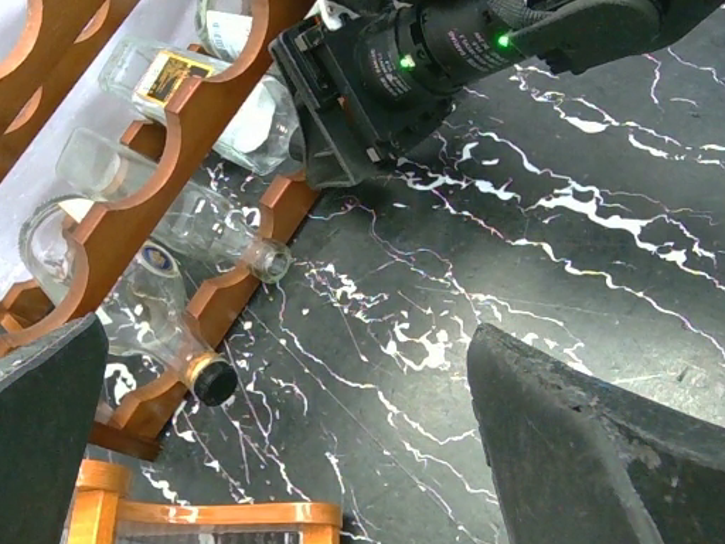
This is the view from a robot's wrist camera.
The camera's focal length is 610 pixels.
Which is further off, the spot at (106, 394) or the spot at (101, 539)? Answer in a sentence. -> Of the spot at (106, 394) and the spot at (101, 539), the one sitting further away is the spot at (106, 394).
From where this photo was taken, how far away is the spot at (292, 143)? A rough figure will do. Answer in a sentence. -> Along the camera's viewing axis, the spot at (292, 143) is 47 cm out.
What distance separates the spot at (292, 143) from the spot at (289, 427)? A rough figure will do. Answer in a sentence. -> Measured in 3D, the distance from the spot at (292, 143) to the spot at (289, 427) is 21 cm.
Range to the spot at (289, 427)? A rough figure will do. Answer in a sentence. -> In this image, the depth of the spot at (289, 427) is roughly 41 cm.
